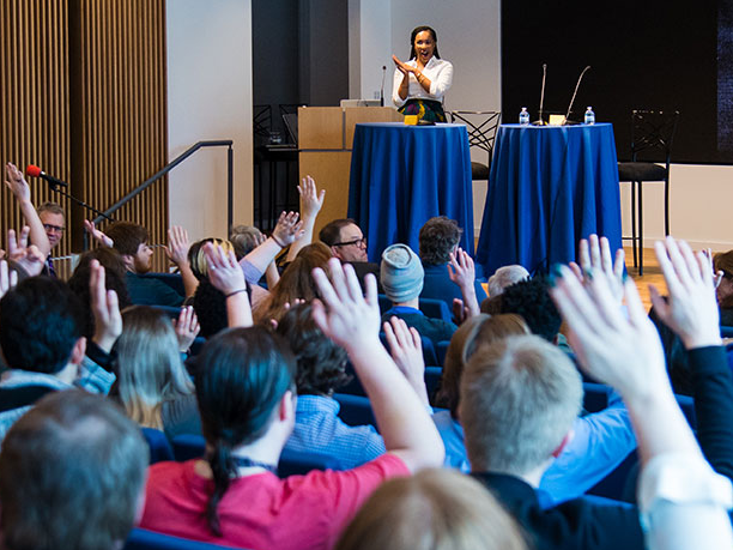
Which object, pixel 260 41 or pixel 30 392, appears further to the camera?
pixel 260 41

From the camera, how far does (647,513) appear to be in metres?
1.29

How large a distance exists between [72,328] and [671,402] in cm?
170

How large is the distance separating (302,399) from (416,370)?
1.06ft

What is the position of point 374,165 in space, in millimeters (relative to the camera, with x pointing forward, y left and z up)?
(8104, -49, 676)

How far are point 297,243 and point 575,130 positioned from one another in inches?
107

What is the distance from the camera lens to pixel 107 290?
13.3ft

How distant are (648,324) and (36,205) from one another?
8.84 m

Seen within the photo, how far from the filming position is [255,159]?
11820mm

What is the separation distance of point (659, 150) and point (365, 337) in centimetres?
901

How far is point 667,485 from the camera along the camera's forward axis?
1.26 meters

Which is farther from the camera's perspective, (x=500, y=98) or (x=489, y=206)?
(x=500, y=98)

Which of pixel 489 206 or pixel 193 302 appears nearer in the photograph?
pixel 193 302

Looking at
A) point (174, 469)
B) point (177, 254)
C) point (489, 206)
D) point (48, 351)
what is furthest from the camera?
point (489, 206)

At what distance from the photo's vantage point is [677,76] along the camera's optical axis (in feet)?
34.7

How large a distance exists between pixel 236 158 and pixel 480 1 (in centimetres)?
264

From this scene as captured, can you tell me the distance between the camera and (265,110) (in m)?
13.4

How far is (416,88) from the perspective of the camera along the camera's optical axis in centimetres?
1028

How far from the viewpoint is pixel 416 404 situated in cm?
219

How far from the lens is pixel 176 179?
412 inches

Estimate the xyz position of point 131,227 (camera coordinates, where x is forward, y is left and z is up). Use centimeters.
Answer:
(595, 106, 22)

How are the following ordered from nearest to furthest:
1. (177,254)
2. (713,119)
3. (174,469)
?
(174,469) < (177,254) < (713,119)

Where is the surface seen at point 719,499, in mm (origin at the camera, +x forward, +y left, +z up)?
(1253, -341, -217)
